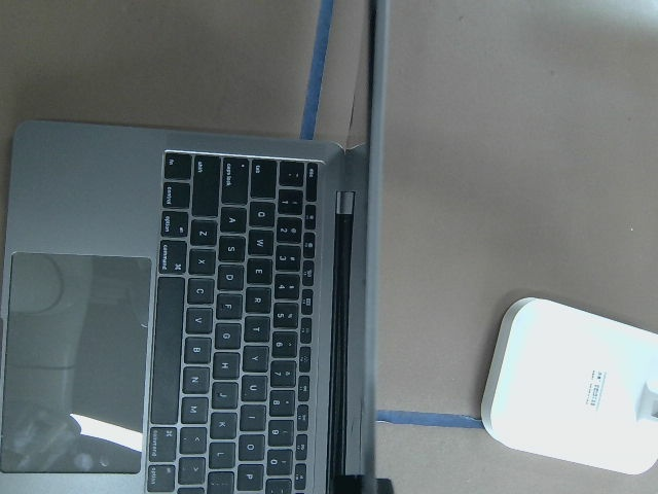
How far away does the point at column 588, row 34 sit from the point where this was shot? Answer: I'd estimate 16.3 inches.
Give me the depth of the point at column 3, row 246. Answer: Roughly 11.9 inches.
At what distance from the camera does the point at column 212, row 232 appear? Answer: Around 13.1 inches.
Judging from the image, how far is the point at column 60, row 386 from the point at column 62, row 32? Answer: roughly 9.1 inches
